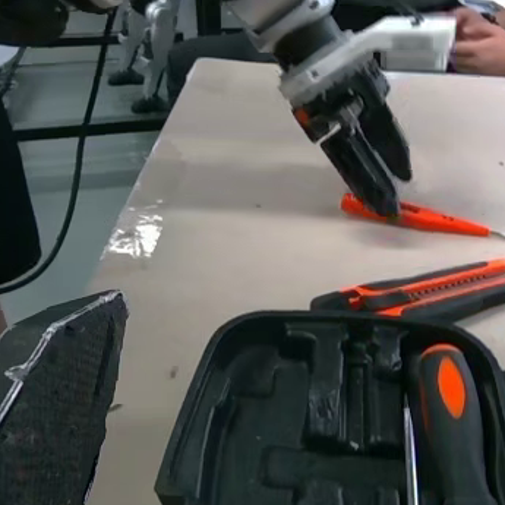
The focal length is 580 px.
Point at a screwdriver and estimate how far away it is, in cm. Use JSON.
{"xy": [450, 407], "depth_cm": 24.3}
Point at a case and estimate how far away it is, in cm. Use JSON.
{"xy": [281, 482], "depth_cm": 23.5}
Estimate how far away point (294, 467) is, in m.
0.24
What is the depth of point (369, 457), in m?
0.24
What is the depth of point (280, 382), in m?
0.28
